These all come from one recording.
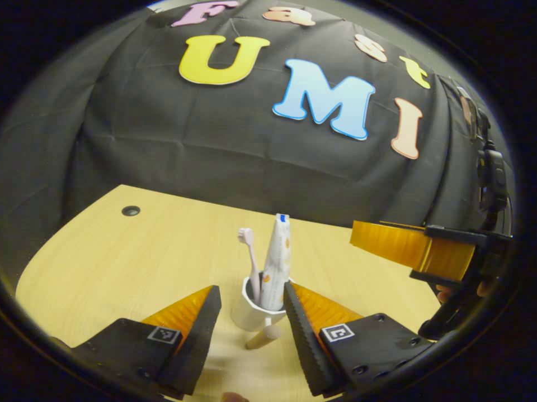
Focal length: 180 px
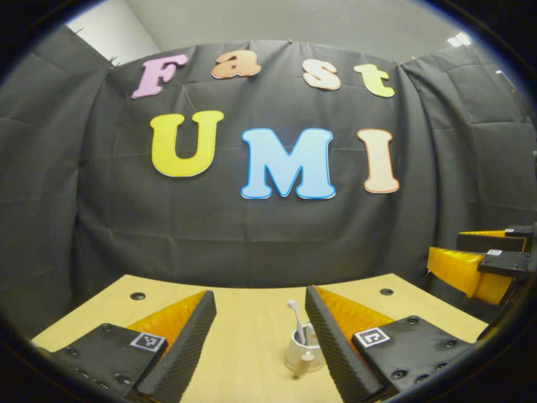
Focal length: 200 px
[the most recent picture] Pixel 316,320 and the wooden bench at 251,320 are 440 millimetres apart.
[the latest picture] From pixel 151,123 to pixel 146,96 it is 174 millimetres.
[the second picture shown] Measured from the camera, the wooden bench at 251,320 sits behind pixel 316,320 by 336 millimetres.
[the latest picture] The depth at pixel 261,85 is 602 millimetres.
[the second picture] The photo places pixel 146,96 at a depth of 572 millimetres.
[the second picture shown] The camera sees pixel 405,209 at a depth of 642 millimetres.
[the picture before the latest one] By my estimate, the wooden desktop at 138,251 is 295 millimetres from the camera.
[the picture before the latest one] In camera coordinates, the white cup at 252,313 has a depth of 193 millimetres.
